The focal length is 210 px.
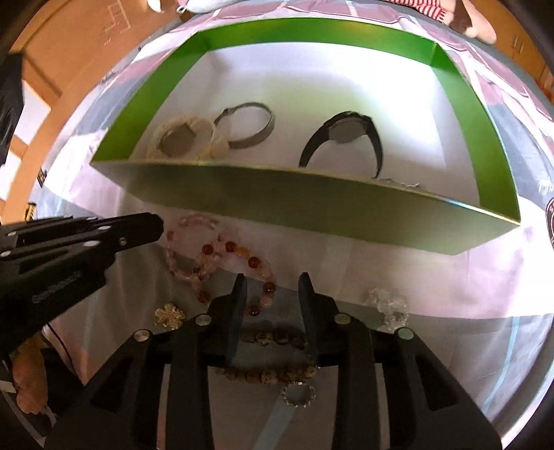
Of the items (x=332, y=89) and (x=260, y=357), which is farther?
(x=332, y=89)

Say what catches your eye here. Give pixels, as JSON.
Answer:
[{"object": "floor", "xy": [69, 52]}]

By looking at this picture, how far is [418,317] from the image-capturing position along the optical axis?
10.9 centimetres

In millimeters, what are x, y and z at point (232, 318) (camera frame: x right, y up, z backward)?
(-17, -38, -80)

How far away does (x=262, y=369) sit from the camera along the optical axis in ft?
0.380

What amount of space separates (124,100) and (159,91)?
0.224 m

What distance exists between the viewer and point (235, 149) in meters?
0.173

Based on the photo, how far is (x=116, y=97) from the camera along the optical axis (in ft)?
0.947

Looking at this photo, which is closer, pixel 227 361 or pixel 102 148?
pixel 227 361

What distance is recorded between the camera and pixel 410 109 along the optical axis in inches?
6.27

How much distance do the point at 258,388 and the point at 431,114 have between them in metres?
0.289

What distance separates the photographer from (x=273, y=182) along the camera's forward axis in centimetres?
8.7

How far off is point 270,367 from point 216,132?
0.175m

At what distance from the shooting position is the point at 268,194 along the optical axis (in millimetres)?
99

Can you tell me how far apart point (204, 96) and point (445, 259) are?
28.8 centimetres

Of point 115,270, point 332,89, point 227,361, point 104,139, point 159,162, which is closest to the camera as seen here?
point 227,361

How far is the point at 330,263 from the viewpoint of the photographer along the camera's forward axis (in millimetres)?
132

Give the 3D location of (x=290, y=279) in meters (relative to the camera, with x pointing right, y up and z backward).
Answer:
(0.011, -0.034, -0.133)
